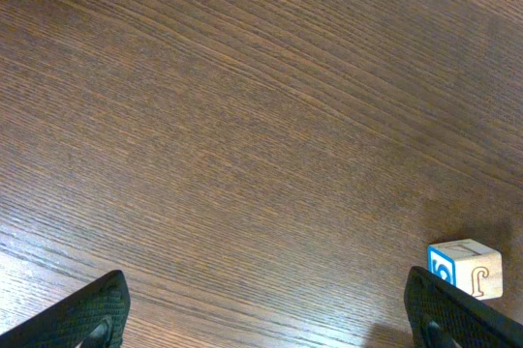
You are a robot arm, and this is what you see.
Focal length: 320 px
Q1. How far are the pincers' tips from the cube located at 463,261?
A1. About 0.156 meters

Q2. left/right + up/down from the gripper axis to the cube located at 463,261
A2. 0.120 meters to the right, 0.060 meters down

